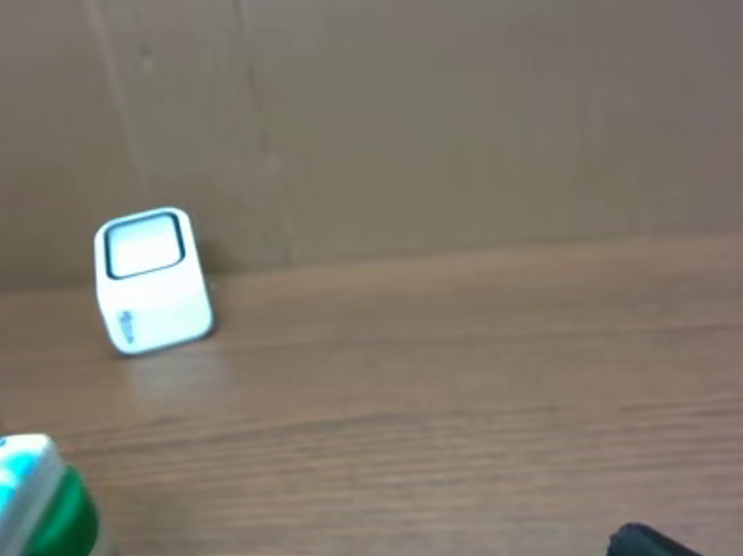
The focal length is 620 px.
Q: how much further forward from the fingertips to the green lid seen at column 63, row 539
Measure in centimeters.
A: 11.8 centimeters
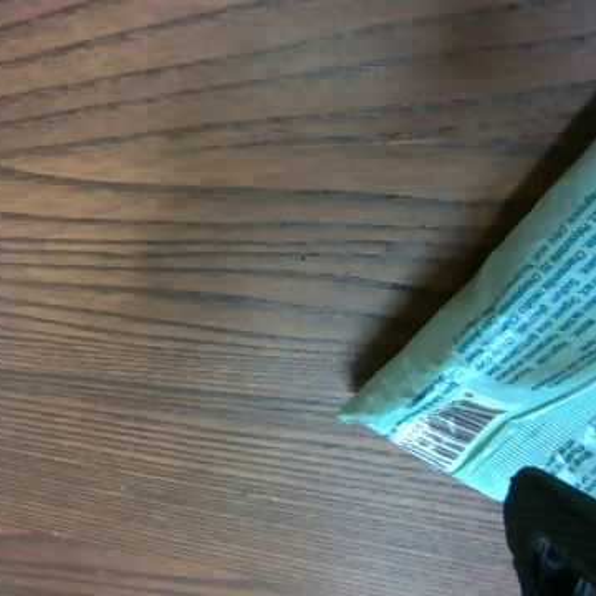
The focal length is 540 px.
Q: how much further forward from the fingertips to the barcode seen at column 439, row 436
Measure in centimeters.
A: 3.7 centimeters
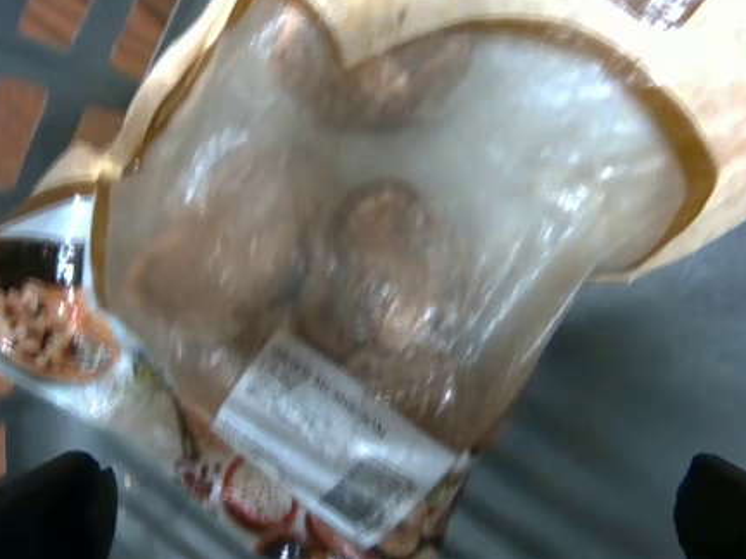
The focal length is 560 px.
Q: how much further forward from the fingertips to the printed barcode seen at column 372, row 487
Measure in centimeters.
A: 2.3 centimeters
